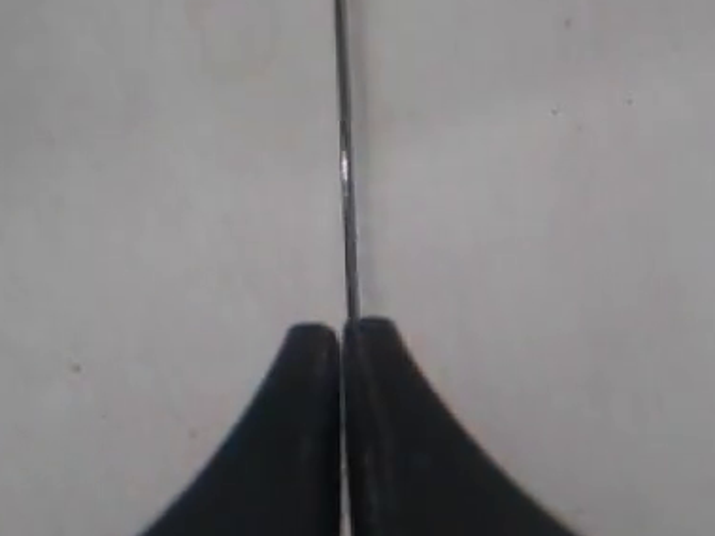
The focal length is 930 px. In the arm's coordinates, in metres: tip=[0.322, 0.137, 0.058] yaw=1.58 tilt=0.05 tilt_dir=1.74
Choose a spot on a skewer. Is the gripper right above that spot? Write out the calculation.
Skewer: pixel (340, 12)
Spot straight below the gripper: (317, 183)
Gap right in the picture ≈ 0.003 m
Gap up in the picture ≈ 0.035 m
Picture right, in the arm's axes = (cos(yaw), sin(yaw)) = (cos(1.58), sin(1.58)) = (-0.009, 1.000)
Picture up, in the arm's axes = (-sin(yaw), cos(yaw)) = (-1.000, -0.009)
Move = gap right × picture right + gap up × picture up = 0.003 × (-0.009, 1.000) + 0.035 × (-1.000, -0.009) = (-0.035, 0.003) m
New position = tip + move = (0.322, 0.137) + (-0.035, 0.003) = (0.287, 0.140) m
Length of the move = √((-0.035)² + 0.003²) = 0.035 m
Lined up (within 0.02 m)? 0.035 ≥ 0.02, so no
